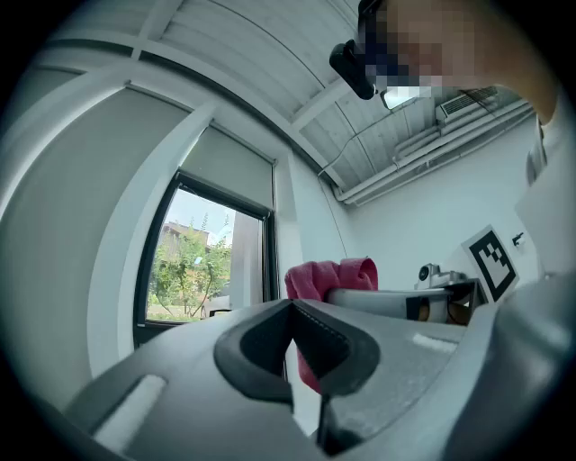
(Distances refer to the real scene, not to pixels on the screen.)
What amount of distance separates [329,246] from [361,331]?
1150mm

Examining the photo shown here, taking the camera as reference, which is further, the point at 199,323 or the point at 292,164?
the point at 292,164

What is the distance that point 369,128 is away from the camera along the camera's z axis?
1309 mm

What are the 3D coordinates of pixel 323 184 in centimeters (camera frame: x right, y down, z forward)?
(48.1, -64.9, 181.6)

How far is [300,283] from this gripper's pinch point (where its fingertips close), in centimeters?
1.1

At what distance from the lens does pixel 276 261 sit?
0.927m

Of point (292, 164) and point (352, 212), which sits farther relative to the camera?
point (352, 212)

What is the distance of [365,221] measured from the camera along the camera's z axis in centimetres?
195.1

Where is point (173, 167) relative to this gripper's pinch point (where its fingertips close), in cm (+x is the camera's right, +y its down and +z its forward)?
(-56.7, -36.0, 39.2)

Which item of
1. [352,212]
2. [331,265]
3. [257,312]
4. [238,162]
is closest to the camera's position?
[257,312]

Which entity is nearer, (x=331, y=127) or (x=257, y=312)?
(x=257, y=312)

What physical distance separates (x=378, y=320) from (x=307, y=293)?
6.2 cm

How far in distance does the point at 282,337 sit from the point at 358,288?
84mm

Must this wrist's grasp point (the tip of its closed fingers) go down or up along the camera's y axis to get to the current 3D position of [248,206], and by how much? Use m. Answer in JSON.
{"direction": "up", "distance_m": 0.229}

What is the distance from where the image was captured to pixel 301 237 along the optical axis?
859 millimetres

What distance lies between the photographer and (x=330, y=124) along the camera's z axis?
1.311m

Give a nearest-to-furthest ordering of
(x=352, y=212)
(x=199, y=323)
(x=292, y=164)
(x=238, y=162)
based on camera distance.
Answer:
(x=199, y=323) → (x=238, y=162) → (x=292, y=164) → (x=352, y=212)

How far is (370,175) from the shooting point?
6.675 feet

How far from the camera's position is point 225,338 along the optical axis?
0.056 meters

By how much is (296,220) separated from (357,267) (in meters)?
0.802

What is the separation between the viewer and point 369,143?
5.006ft

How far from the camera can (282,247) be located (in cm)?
94.2

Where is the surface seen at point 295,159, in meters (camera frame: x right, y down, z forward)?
(0.070, -0.762, 1.366)

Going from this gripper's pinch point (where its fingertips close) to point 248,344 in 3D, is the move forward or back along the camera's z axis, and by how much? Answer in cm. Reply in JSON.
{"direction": "back", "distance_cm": 4.8}

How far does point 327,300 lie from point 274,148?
1.473m

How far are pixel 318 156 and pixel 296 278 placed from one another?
5.560 feet

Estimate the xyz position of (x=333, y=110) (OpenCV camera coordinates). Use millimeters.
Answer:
(484, -1316, 1159)
